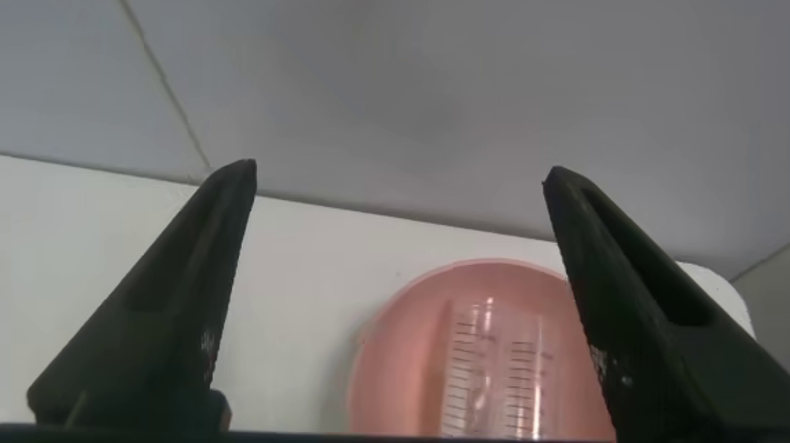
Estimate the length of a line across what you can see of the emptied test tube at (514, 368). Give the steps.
Real size ≈ 6.0 cm
Opposite edges: (446, 366), (553, 370)
Size in pixels = √((553 - 446)² + (370 - 366)²) = 107 px
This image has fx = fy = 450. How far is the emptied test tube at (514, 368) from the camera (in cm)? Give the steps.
Distance = focal length × real size / size in pixels = 450 × 6.0 / 107 = 25.2 cm
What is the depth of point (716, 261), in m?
0.310
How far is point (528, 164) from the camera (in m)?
0.268
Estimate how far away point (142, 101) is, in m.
0.294
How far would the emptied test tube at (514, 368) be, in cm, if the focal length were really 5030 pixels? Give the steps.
Distance = focal length × real size / size in pixels = 5030 × 6.0 / 107 = 282.1 cm
